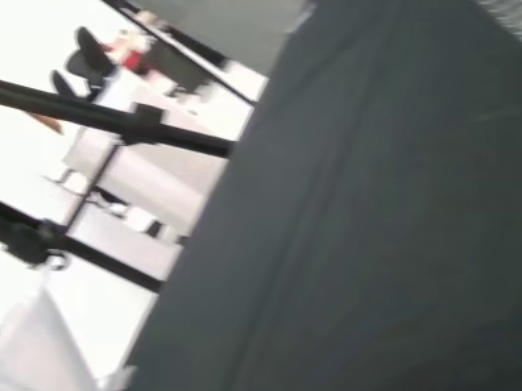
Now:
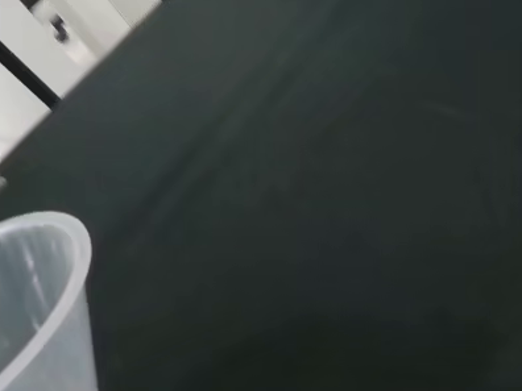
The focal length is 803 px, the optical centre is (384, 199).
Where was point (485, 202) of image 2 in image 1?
out of view
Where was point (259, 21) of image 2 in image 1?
[305, 131]
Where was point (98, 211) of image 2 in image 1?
[209, 355]
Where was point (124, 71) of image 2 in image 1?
[208, 228]
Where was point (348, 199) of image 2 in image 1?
[417, 237]
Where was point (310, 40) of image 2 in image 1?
[351, 122]
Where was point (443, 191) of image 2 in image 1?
[502, 186]
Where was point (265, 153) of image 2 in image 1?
[336, 235]
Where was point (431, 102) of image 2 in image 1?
[468, 115]
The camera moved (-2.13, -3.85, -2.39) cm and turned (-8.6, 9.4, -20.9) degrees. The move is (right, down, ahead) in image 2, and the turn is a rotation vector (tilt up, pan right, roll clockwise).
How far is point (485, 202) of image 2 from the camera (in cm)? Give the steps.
Same point in image 1: out of view, so can't triangulate
Depth ~ 30.5 cm
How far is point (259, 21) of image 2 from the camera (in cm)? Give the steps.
Same point in image 1: (305, 131)
Lens distortion: small
Without the rotation = (305, 131) rotated by (8.6, -9.4, 20.9) degrees = (221, -44)
Parallax in y = -44 - 21 = -65 px
Pixels from centre = -44 - 199 = -243 px
Depth = (focal length * move down - pixels from centre * move ahead) / parallax = (803 * (-3.85) - (-243) * (-2.39)) / (-65) = (-3091.55 - 580.77) / (-65) = -3672.32 / (-65) = 56.5 cm
